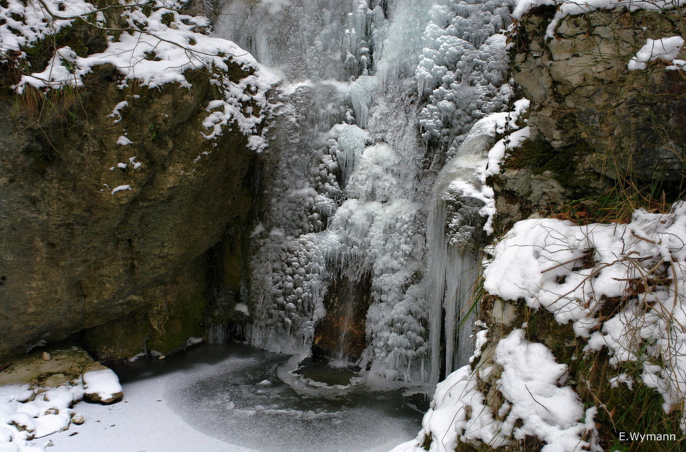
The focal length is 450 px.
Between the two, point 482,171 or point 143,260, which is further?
point 143,260

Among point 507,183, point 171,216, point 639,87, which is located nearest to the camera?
point 639,87

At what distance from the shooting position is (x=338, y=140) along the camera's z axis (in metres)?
5.24

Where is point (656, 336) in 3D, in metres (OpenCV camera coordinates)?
(1.08, 0.38, 1.55)

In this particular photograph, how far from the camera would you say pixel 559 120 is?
8.10 ft

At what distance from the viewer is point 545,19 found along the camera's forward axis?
7.86 feet

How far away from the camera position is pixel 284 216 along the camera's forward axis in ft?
18.1

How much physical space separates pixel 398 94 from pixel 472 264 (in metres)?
2.22

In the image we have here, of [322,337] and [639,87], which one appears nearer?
[639,87]

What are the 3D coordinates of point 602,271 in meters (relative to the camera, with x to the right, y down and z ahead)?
(1.01, 0.18, 1.75)

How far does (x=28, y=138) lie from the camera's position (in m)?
3.72

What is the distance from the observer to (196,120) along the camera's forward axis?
4.61 meters

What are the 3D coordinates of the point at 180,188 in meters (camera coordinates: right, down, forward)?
(-1.66, -0.39, 4.58)

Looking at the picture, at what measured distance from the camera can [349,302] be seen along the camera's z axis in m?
5.12

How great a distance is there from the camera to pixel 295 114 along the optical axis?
17.9ft

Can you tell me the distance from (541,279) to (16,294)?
448cm

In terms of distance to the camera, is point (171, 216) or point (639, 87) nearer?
point (639, 87)

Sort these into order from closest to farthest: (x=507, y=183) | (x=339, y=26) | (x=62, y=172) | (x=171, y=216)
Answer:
1. (x=507, y=183)
2. (x=62, y=172)
3. (x=171, y=216)
4. (x=339, y=26)

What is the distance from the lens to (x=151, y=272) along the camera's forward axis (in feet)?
16.1

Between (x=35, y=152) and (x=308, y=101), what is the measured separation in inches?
113

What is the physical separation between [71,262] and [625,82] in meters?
4.62

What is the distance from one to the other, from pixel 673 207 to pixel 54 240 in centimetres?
462

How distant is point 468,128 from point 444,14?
4.42 feet
